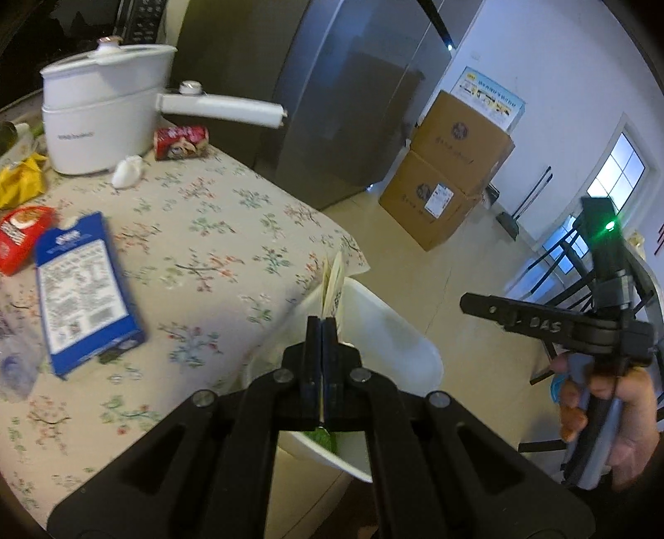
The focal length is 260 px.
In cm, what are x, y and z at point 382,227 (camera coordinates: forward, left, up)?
(100.6, -24.8, 13.7)

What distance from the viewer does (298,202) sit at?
0.365 m

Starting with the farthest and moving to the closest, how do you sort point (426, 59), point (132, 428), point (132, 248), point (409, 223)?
point (409, 223), point (426, 59), point (132, 248), point (132, 428)

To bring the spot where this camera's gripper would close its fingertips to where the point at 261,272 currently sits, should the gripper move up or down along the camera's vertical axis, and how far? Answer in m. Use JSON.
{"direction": "up", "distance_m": 0.024}

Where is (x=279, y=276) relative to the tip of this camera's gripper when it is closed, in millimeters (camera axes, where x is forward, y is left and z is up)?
(131, 43, 19)

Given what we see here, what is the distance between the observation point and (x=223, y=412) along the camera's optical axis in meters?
0.064

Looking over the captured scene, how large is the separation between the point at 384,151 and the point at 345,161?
298 mm

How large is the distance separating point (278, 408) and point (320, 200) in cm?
76.2

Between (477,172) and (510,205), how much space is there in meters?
1.785

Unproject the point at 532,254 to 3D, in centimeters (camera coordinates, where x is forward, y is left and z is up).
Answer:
(184.7, -204.4, 6.7)

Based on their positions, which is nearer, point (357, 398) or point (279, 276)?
point (357, 398)

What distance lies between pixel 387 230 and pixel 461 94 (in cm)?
64.4

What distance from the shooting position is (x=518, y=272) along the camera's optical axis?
1420 mm

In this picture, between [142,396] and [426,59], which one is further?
[426,59]

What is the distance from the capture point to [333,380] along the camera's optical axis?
79mm

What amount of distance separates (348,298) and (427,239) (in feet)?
2.493

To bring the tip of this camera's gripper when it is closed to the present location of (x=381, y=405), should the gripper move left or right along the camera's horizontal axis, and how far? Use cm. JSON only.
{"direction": "right", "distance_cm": 1.8}

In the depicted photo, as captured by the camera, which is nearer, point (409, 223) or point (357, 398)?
point (357, 398)

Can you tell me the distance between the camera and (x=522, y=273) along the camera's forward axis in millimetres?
1440

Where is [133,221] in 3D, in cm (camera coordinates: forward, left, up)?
(23.3, 21.7, 4.7)

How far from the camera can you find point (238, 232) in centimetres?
28.1

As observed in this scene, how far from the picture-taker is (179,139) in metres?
0.307

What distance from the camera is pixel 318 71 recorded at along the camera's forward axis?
0.367 metres

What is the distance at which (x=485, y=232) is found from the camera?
1.564 m

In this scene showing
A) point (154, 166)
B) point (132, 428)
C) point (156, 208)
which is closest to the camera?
point (132, 428)

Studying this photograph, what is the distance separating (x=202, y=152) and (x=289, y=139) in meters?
0.184

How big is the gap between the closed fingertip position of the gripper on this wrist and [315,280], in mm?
159
